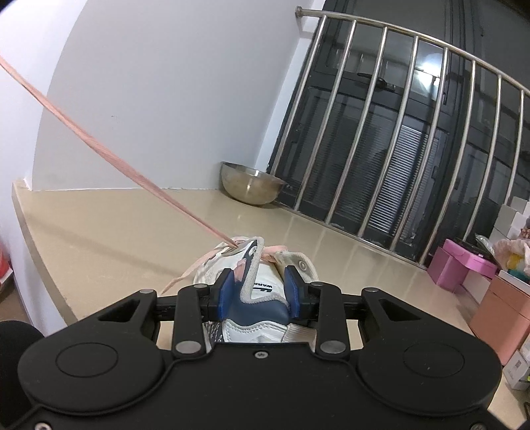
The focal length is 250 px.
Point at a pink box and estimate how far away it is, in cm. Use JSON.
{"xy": [466, 260], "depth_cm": 47.6}
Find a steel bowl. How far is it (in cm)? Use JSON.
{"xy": [249, 185], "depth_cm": 76.2}
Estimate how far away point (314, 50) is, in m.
0.802
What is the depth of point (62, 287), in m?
0.176
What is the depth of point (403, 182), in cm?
77.7
